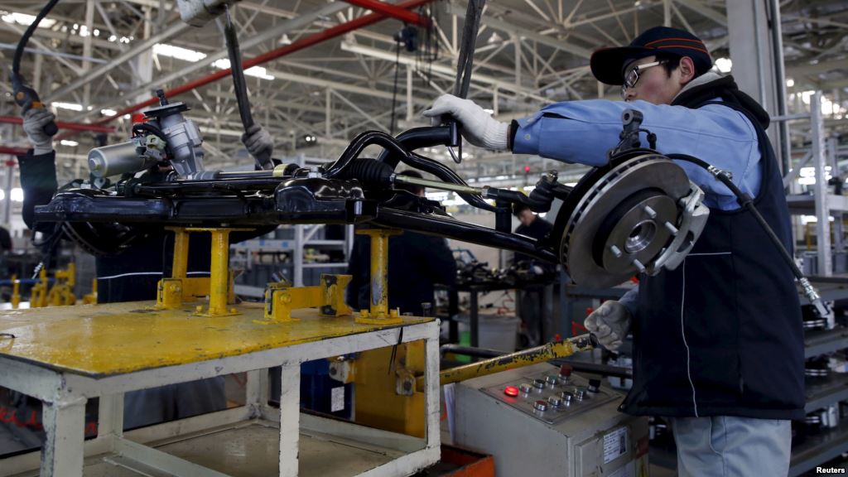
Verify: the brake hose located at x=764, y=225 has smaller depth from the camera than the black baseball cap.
yes
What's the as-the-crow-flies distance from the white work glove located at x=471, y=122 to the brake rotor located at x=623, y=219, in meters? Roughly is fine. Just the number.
0.4
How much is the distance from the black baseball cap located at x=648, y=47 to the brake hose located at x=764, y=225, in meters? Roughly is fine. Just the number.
0.7
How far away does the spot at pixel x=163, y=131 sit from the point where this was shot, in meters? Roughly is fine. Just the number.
2.0
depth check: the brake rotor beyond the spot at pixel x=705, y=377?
no
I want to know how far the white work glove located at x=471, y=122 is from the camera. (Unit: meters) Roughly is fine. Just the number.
1.6
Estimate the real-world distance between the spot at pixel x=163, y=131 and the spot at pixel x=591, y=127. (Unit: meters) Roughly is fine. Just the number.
1.1
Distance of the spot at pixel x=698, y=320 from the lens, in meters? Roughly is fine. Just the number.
1.7
